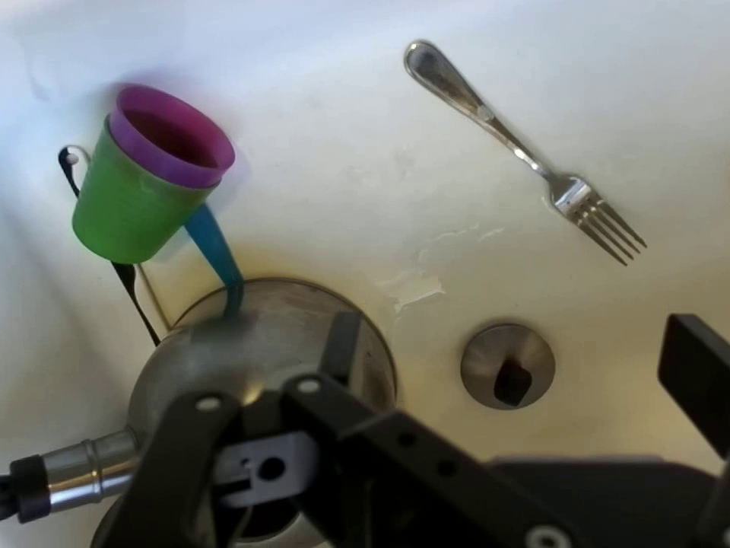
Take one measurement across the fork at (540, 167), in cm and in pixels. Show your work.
Physical span ~ 21.9 cm
Opposite edges: (408, 46), (631, 251)
Apparent span = sqrt((631 - 408)**2 + (251 - 46)**2) = 303 px
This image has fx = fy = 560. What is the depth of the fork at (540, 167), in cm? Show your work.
Depth = focal length * physical span / apparent span = 560 * 21.9 / 303 = 40.5 cm
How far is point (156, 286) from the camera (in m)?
0.437
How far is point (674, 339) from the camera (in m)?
0.154
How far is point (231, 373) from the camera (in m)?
0.349
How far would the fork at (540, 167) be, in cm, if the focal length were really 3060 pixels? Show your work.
Depth = focal length * physical span / apparent span = 3060 * 21.9 / 303 = 221.2 cm
